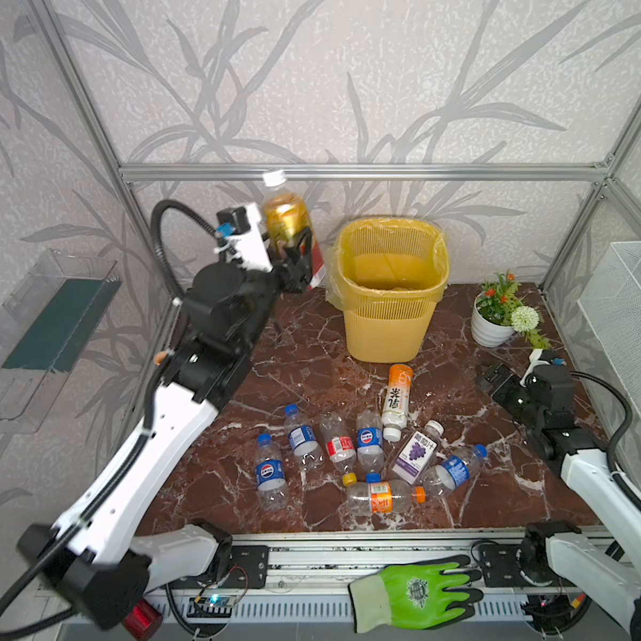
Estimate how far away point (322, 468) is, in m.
0.874
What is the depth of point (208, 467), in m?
0.876
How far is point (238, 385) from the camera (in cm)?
49.3
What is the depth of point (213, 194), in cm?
102.9
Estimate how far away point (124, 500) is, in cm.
39.8
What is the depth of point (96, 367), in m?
0.911
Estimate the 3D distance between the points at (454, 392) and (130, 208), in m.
0.953
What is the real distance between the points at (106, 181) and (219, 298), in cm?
73.4
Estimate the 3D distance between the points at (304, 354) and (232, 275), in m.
0.643
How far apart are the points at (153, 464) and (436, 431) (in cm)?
63.9
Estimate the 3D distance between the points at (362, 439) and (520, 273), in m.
0.764
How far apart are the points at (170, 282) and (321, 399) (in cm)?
62.8
